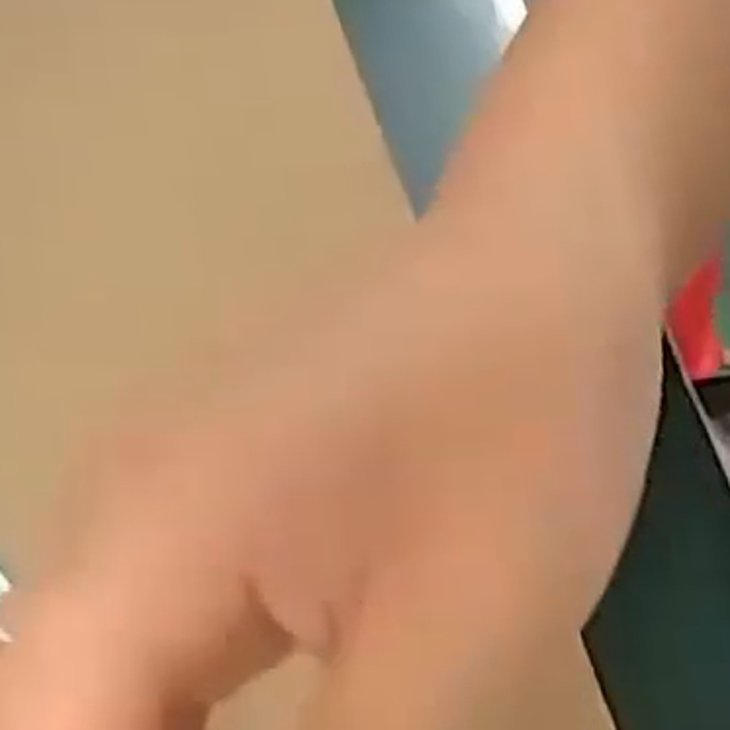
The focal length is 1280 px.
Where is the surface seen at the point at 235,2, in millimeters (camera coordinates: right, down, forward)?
(-38, -106, 372)

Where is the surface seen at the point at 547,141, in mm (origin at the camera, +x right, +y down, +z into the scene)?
(33, -41, 237)

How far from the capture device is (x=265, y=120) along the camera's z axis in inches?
14.38

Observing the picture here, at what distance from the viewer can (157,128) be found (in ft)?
1.20

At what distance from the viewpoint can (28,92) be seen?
364 millimetres

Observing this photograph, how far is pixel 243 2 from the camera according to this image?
1.218 ft

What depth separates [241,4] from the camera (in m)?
0.37

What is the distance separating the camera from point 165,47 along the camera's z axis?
36.9 centimetres

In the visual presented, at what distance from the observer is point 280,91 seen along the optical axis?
0.37m

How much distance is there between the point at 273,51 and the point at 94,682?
26.3cm

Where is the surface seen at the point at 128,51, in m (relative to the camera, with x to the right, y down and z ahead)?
(-0.069, -0.092, 0.368)

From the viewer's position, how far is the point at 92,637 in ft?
0.45

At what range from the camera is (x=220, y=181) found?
36.5 cm
